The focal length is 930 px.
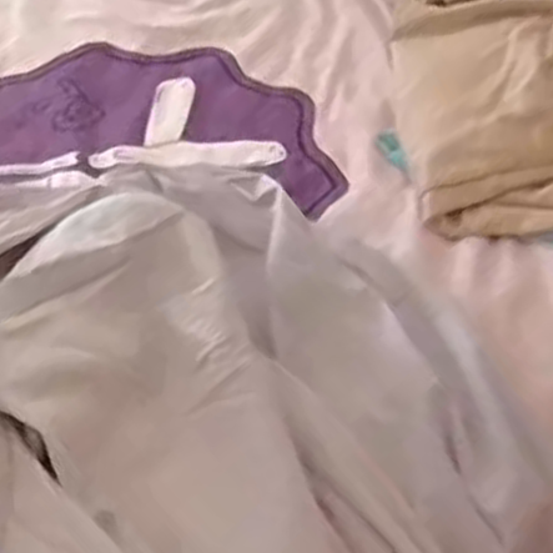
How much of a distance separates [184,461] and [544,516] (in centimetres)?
19.8

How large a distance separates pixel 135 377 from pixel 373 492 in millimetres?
141

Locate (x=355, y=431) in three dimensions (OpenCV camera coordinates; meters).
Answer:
(0.044, 0.086, 0.515)

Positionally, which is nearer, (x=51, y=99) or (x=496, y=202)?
(x=496, y=202)

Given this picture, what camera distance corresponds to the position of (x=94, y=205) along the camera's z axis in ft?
1.858

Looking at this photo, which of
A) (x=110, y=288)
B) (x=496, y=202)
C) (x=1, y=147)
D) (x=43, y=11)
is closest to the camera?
(x=110, y=288)

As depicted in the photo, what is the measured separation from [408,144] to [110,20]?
0.967 ft

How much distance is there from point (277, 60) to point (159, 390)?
38.3 cm

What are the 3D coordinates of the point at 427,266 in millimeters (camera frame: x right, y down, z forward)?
(101, -7, 612)

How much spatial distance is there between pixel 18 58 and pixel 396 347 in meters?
0.426

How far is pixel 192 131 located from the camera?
747mm

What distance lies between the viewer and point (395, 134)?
699 millimetres

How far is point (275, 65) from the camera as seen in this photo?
2.592ft

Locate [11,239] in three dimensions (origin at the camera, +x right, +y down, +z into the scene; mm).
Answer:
(-147, -21, 539)

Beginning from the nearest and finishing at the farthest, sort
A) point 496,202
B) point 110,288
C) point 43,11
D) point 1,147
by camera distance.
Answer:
point 110,288 → point 496,202 → point 1,147 → point 43,11

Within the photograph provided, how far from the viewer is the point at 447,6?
0.743m

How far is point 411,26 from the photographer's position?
2.497 ft

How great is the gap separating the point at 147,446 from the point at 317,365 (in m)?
0.115

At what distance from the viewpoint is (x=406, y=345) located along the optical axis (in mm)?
552

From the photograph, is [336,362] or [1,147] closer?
[336,362]

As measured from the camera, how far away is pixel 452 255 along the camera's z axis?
0.620m

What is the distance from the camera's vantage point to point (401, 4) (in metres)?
0.784

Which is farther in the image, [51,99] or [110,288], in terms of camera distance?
[51,99]
